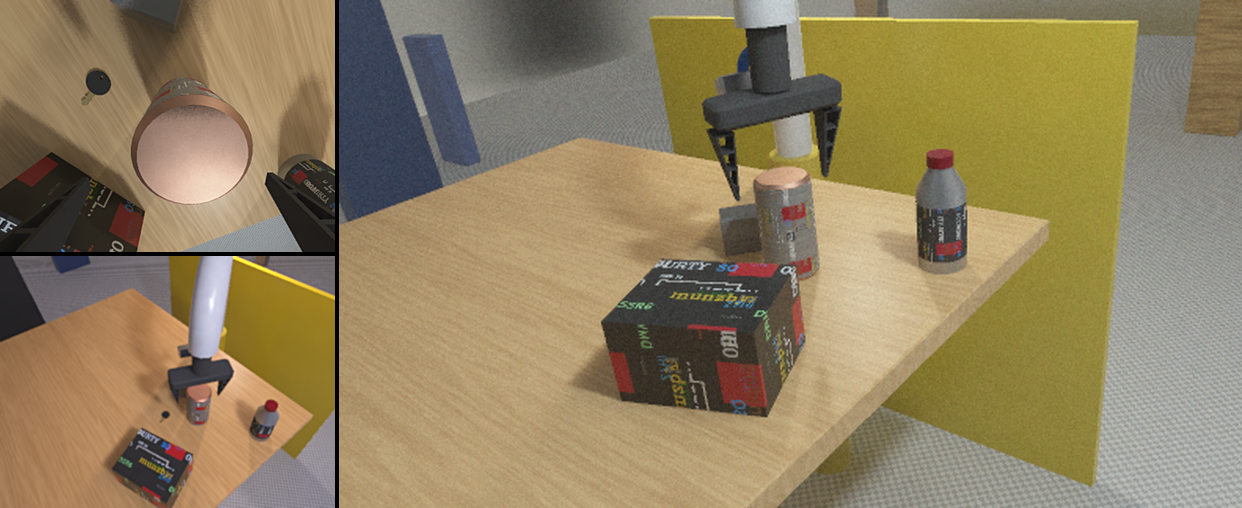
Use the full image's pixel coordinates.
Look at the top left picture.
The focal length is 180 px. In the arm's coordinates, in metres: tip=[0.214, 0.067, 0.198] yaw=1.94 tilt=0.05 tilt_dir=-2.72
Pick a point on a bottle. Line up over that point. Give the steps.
Bottle: pixel (330, 190)
Going straight down, the gripper lands at: (176, 123)
Gap right in the picture ≈ 0.144 m
Gap up in the picture ≈ -0.050 m
Picture right, in the arm's axes = (cos(yaw), sin(yaw)) = (cos(1.94), sin(1.94)) = (-0.361, 0.933)
Picture up, in the arm's axes = (-sin(yaw), cos(yaw)) = (-0.933, -0.361)
Move = gap right × picture right + gap up × picture up = 0.144 × (-0.361, 0.933) + (-0.050) × (-0.933, -0.361) = (-0.005, 0.152) m
New position = tip + move = (0.214, 0.067) + (-0.005, 0.152) = (0.209, 0.219) m
Length of the move = √((-0.005)² + 0.152²) = 0.152 m
Already lined up (within 0.02 m)? 0.152 ≥ 0.02, so no
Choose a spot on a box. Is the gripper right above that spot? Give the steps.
Box: pixel (93, 232)
Going straight down, the gripper lands at: (176, 123)
Gap right in the picture ≈ -0.088 m
Gap up in the picture ≈ -0.096 m
Picture right, in the arm's axes = (cos(yaw), sin(yaw)) = (cos(1.94), sin(1.94)) = (-0.361, 0.933)
Picture up, in the arm's axes = (-sin(yaw), cos(yaw)) = (-0.933, -0.361)
Move = gap right × picture right + gap up × picture up = -0.088 × (-0.361, 0.933) + (-0.096) × (-0.933, -0.361) = (0.121, -0.047) m
New position = tip + move = (0.214, 0.067) + (0.121, -0.047) = (0.335, 0.020) m
Length of the move = √(0.121² + (-0.047)²) = 0.130 m
Lined up (within 0.02 m)? 0.130 ≥ 0.02, so no
